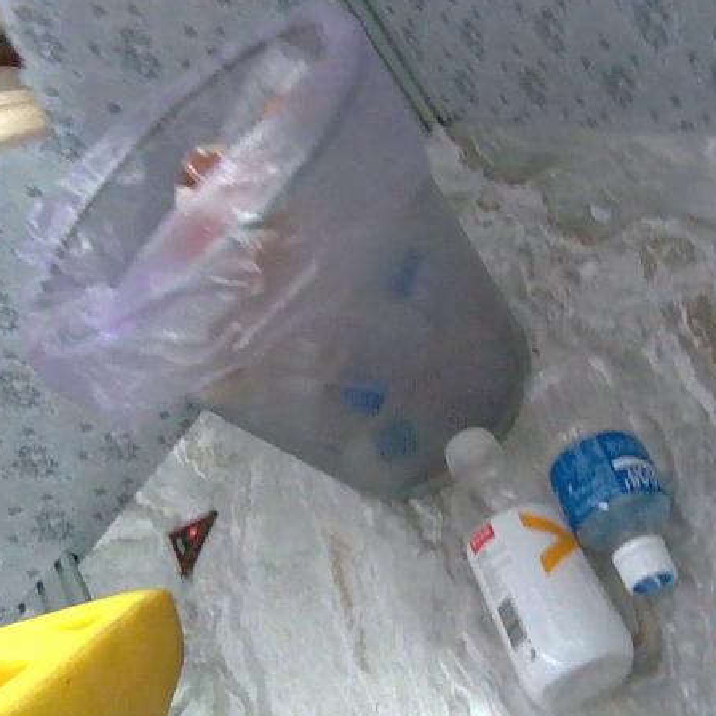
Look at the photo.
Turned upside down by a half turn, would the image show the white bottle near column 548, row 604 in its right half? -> No.
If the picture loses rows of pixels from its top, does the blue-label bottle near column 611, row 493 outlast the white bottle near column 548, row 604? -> No.
